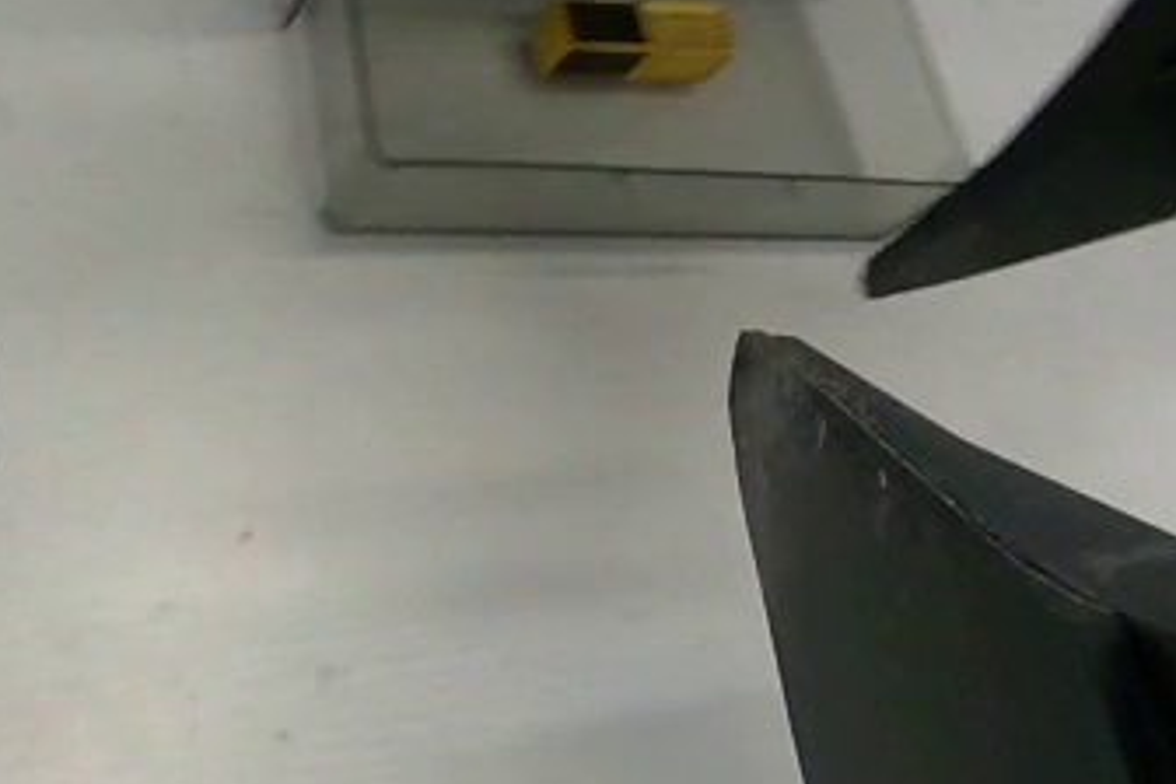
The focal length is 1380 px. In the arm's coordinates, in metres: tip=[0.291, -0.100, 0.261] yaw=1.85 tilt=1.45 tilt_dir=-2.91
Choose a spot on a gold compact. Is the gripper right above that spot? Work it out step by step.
Gold compact: pixel (631, 40)
Where the gripper would land: (18, 756)
Offset right in the picture ≈ 0.175 m
Offset up in the picture ≈ 0.252 m
Picture right, in the arm's axes = (cos(yaw), sin(yaw)) = (cos(1.85), sin(1.85)) = (-0.276, 0.961)
Picture up, in the arm's axes = (-sin(yaw), cos(yaw)) = (-0.961, -0.276)
Move = offset right × picture right + offset up × picture up = 0.175 × (-0.276, 0.961) + 0.252 × (-0.961, -0.276) = (-0.290, 0.099) m
New position = tip + move = (0.291, -0.100) + (-0.290, 0.099) = (0.001, -0.001) m
Length of the move = √((-0.290)² + 0.099²) = 0.306 m
Lined up (within 0.02 m)? 0.306 ≥ 0.02, so no
